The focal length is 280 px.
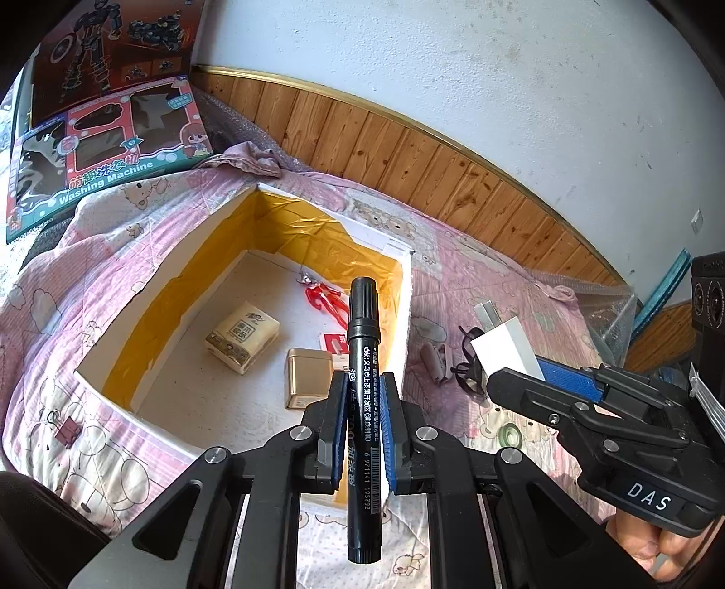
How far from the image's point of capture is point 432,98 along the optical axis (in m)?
0.496

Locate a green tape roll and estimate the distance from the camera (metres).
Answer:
(510, 437), 0.356 metres

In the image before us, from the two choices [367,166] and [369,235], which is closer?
[369,235]

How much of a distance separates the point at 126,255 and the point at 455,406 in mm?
537

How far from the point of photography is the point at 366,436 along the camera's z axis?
101 millimetres

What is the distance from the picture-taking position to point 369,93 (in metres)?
0.506

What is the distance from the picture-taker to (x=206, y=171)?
1.504ft

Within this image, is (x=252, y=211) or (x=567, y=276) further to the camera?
(x=567, y=276)

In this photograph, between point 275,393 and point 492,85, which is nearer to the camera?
point 275,393

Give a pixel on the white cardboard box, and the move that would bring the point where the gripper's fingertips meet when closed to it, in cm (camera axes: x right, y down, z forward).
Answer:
(408, 290), offset (4.8, -5.2, 15.6)

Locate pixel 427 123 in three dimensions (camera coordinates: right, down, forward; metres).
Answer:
(0.153, -0.436, 0.544)

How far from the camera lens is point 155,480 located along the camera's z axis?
6.58 inches

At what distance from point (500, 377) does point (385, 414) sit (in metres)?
0.063

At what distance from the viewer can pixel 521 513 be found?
4.2 centimetres

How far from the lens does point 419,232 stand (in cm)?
66.2

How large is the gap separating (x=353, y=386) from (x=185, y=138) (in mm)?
605

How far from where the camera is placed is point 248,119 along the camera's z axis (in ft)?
1.826

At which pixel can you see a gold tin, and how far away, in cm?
[308,378], 26.3 cm

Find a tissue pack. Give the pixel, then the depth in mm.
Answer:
(243,336), 282 mm

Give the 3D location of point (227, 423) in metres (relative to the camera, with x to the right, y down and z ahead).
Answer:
(-0.137, 0.118, 0.240)

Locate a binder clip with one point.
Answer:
(66, 431)

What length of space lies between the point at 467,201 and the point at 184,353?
711mm

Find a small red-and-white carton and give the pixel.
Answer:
(333, 347)
